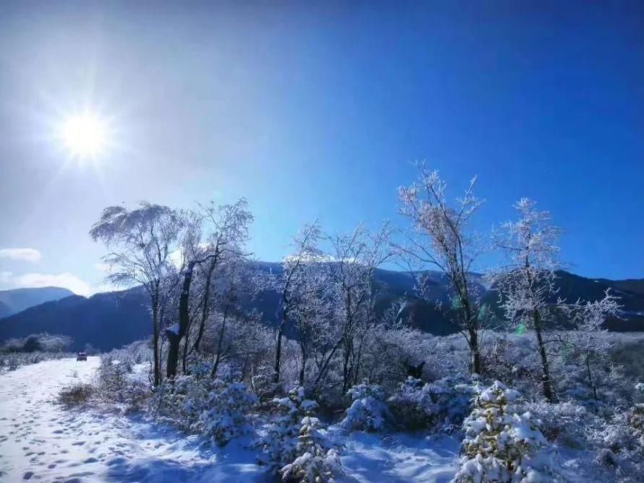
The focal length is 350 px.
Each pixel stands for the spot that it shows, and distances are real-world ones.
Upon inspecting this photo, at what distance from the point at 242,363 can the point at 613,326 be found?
38.1 meters

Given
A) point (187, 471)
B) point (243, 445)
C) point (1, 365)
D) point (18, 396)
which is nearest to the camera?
point (187, 471)

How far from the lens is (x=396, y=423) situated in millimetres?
8987

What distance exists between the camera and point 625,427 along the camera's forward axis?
21.2 feet

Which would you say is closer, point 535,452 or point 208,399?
point 535,452

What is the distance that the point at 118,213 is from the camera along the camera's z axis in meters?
15.7

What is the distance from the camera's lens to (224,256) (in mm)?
16234

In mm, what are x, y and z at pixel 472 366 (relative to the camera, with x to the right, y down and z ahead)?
(5835, 4860, 13554)

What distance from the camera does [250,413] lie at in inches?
410

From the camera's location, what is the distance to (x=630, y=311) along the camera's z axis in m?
34.5

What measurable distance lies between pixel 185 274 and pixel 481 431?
13851mm

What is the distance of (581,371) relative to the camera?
845 inches

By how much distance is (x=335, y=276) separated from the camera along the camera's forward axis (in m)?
16.2

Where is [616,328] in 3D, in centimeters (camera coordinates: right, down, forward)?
(3126, 932, 3749)

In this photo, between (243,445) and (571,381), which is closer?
(243,445)

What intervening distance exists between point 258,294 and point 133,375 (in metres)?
10.1

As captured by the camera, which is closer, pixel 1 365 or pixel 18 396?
pixel 18 396

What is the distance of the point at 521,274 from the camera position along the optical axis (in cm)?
1435

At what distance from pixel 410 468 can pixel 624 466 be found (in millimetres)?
3420

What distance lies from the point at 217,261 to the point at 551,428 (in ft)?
45.5

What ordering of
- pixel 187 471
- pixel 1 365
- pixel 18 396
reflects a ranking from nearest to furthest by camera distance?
pixel 187 471 → pixel 18 396 → pixel 1 365

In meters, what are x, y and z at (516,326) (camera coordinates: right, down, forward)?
(7.78, 3.43, 14.05)

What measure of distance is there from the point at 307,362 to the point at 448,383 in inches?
602
